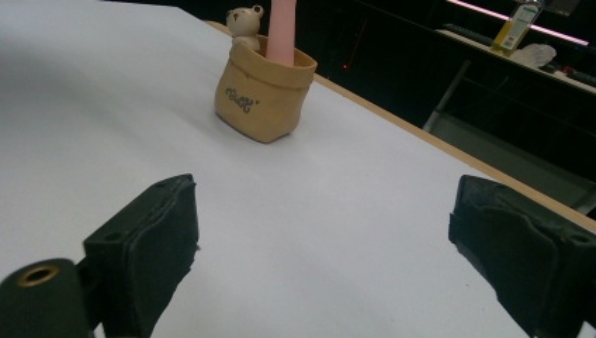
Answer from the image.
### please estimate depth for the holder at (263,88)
Approximately 258 mm.

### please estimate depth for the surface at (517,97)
Approximately 1438 mm.

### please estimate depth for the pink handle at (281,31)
Approximately 256 mm.

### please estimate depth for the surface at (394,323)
Approximately 174 mm.

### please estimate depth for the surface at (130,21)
Approximately 454 mm.

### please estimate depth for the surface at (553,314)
Approximately 61 mm.

